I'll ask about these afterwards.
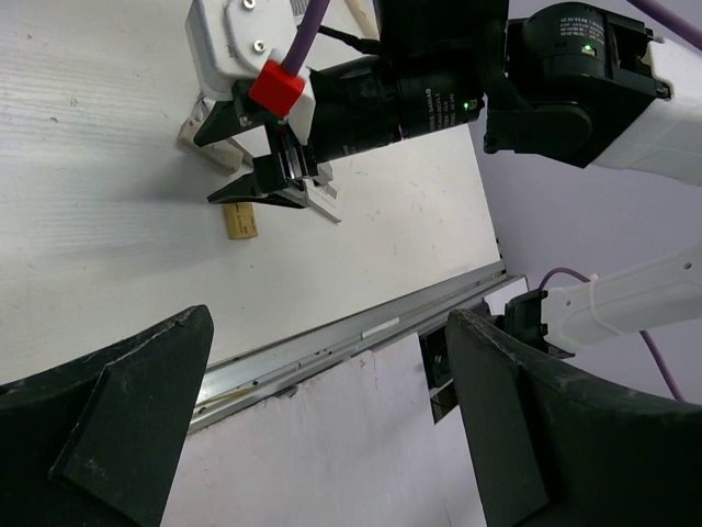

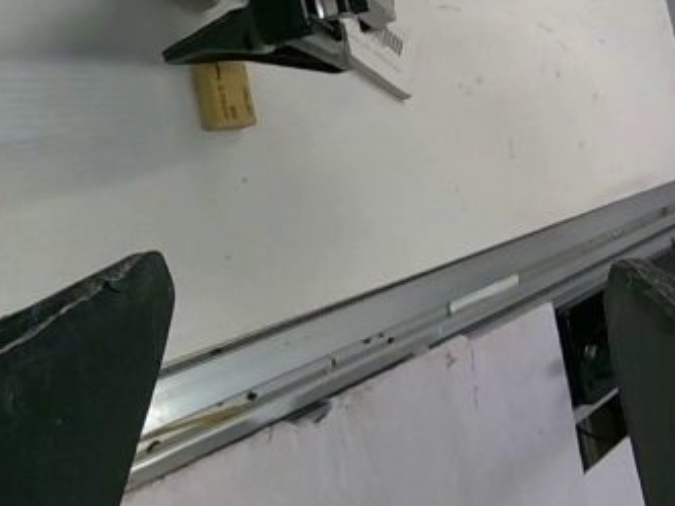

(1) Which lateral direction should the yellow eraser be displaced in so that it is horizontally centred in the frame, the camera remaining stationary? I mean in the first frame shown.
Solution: Right
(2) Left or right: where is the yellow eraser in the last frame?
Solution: Left
